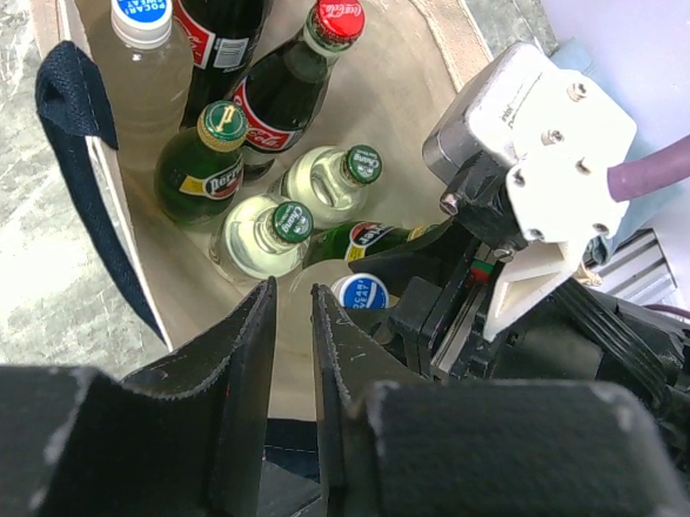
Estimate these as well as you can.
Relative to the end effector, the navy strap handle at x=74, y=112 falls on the left.
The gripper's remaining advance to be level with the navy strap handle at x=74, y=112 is 6.7 cm.
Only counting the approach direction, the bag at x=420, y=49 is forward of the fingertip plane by 19.1 cm.
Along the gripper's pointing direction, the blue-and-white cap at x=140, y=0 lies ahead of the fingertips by 15.9 cm.
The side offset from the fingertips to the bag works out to 7.0 cm to the right.
